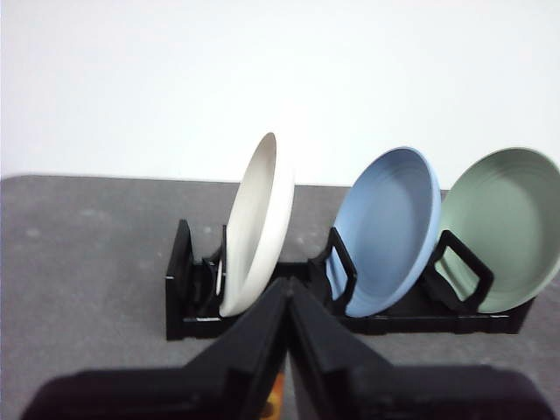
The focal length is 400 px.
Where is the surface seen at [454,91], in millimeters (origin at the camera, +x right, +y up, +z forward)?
(323, 229, 767)

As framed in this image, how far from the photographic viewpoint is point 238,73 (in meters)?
0.709

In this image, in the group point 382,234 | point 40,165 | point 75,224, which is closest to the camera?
point 382,234

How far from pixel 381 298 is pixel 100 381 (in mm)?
386

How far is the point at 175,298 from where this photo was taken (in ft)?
1.257

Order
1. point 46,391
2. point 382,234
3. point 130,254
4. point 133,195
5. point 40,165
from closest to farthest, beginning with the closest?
point 46,391
point 382,234
point 130,254
point 133,195
point 40,165

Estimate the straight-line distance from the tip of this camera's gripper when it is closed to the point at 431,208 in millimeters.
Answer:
275

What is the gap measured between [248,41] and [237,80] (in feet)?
0.223

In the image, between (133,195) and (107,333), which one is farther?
(133,195)

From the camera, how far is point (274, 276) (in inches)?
20.32

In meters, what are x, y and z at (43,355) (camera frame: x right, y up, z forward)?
(-0.227, -0.136, 0.372)

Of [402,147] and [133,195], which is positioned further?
[133,195]

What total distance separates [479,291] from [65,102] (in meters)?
0.708

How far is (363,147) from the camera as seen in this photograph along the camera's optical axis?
2.626 feet

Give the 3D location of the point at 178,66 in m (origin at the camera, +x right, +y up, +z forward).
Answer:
(-0.188, 0.249, 0.692)

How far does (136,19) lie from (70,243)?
0.377 m

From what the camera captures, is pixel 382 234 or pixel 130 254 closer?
pixel 382 234

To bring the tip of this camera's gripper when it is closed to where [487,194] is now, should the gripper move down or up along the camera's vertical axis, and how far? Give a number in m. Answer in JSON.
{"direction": "up", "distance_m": 0.050}

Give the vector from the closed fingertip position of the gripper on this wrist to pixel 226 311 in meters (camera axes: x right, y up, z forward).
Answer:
(-0.059, -0.068, 0.261)

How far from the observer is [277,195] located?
33.7 centimetres

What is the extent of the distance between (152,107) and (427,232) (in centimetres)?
55.4

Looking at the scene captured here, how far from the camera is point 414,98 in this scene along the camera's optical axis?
2.511ft

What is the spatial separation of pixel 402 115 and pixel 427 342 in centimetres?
48.0

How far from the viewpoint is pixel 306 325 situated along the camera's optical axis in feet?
0.311

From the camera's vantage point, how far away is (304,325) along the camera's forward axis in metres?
0.096

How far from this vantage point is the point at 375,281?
45.3 centimetres

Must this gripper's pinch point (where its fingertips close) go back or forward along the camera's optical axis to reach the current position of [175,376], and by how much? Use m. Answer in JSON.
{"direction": "back", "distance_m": 0.067}
